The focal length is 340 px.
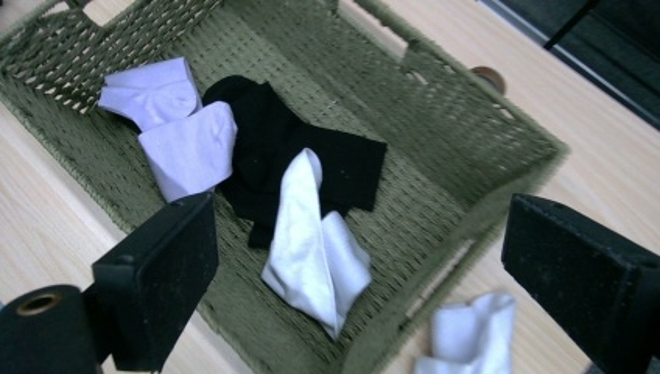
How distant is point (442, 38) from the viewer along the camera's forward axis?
0.393 metres

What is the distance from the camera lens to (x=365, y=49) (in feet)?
1.096

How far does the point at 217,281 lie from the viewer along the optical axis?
279mm

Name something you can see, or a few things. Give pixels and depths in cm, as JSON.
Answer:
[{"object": "black sock", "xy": [268, 144], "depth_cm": 34.4}, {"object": "green wicker basket", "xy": [475, 147], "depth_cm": 32.3}]

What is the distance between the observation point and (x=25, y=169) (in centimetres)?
36.5

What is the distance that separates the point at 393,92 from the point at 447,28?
11.5 cm

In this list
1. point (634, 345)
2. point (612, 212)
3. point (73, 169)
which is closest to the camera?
point (634, 345)

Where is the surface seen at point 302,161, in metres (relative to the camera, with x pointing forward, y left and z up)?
(0.326, 0.026, 0.024)

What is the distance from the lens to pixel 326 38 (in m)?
0.376

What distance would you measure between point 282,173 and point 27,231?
276mm

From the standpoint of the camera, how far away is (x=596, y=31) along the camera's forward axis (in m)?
1.107

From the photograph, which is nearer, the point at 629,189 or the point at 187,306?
the point at 187,306

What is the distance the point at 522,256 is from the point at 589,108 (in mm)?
385

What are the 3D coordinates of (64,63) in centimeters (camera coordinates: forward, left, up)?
(31.0, 24.5, 11.4)

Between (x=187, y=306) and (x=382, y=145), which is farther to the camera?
(x=382, y=145)

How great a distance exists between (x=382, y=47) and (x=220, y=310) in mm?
260

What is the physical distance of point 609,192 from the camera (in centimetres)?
35.4

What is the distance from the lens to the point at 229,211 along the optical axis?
1.137ft
